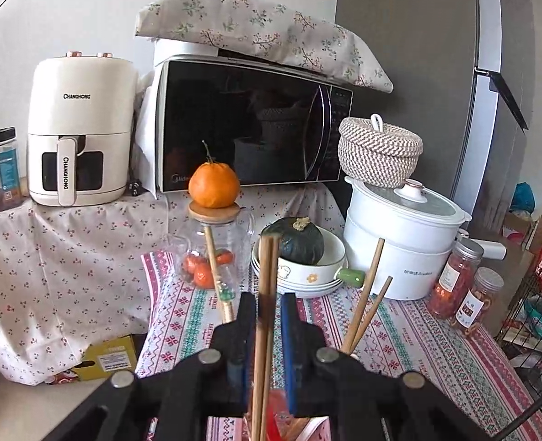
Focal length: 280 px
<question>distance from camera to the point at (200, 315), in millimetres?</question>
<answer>382 millimetres</answer>
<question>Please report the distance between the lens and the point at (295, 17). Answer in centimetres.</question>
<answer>45 centimetres</answer>
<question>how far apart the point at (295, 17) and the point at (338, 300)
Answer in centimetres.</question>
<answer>54 centimetres</answer>
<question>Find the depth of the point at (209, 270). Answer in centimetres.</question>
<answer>44 centimetres</answer>
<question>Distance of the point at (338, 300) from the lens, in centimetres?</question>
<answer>46 centimetres</answer>
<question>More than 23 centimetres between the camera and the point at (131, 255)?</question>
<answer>Yep</answer>
